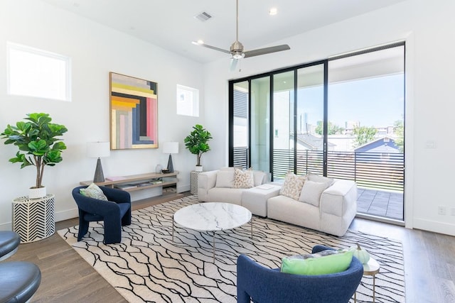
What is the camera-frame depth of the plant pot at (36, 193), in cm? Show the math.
Edge pixels: (28, 193), (46, 192)
Physical size across the line of sight: about 24.9 cm
Apparent size = sqrt((46 - 28)^2 + (193 - 192)^2) = 18 px
Focal length: about 220 px
Distance = focal length * physical size / apparent size = 220 * 24.9 / 18 = 304.3 cm
